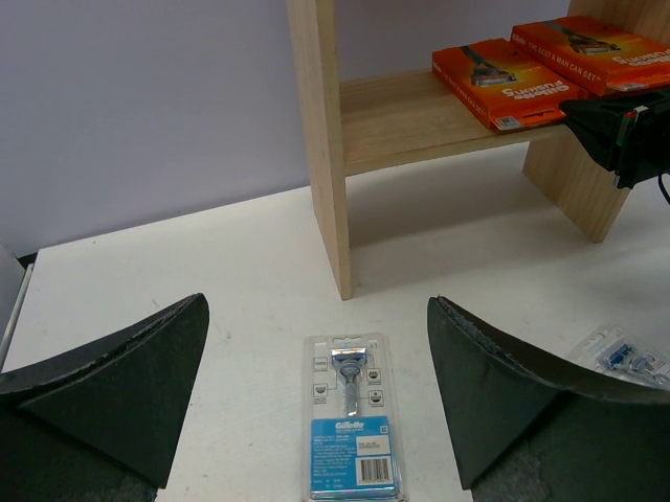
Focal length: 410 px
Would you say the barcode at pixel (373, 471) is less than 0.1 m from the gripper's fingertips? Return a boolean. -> false
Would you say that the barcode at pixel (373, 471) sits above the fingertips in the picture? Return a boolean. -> False.
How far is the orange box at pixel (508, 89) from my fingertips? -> Measured at the fingertips, my distance to the orange box at pixel (508, 89) is 0.413 m.
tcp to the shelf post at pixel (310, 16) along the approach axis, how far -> Along where the gripper points, the separation between its tips and the shelf post at pixel (310, 16) is 0.289 m.
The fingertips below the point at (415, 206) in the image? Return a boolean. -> True.
